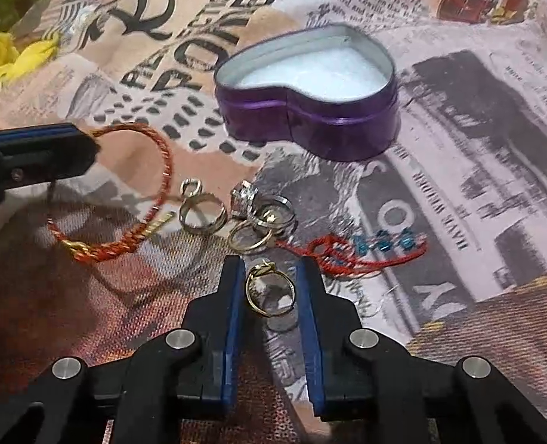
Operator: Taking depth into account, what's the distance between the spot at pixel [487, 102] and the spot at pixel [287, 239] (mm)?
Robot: ~150 mm.
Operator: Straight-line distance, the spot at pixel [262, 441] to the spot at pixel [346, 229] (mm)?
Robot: ~92 mm.
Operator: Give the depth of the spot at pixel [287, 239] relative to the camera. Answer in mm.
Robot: ~157 mm.
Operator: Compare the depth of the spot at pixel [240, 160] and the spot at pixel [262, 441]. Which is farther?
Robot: The spot at pixel [240, 160].
